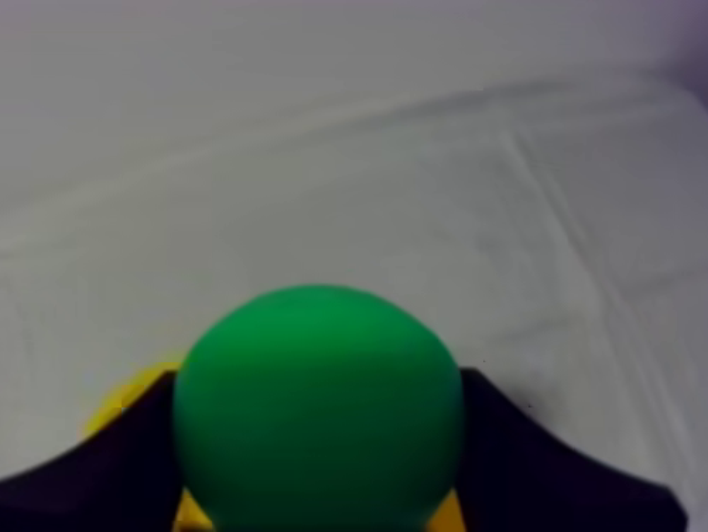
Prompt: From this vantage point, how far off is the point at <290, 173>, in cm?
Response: Estimated at 42.6cm.

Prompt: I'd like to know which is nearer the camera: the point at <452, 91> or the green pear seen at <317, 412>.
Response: It looks like the green pear seen at <317, 412> is nearer.

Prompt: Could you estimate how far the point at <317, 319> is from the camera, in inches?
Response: 4.3in, roughly.

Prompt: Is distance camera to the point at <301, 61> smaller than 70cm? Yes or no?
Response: Yes

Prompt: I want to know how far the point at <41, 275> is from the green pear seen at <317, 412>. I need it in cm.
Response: It's about 36.2cm.

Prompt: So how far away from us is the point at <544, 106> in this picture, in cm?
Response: It's 47.2cm away.

